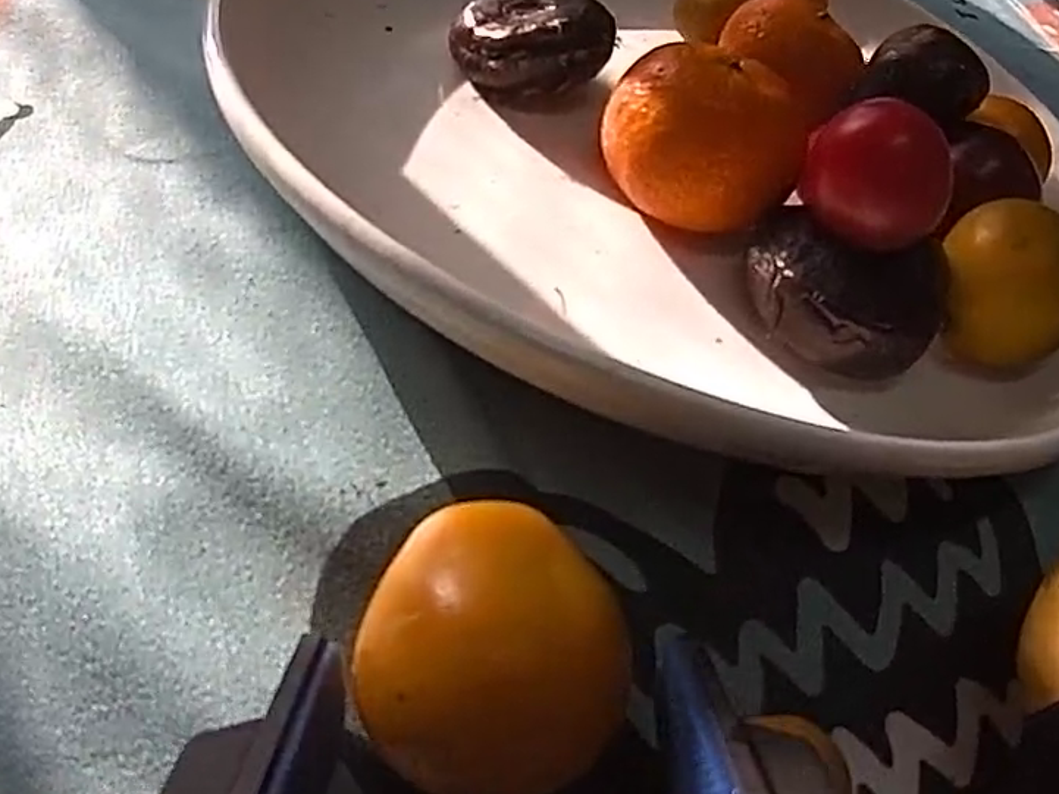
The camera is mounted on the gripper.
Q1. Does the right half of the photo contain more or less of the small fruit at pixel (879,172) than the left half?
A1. more

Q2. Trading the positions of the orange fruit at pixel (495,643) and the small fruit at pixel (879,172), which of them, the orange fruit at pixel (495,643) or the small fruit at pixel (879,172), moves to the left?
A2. the small fruit

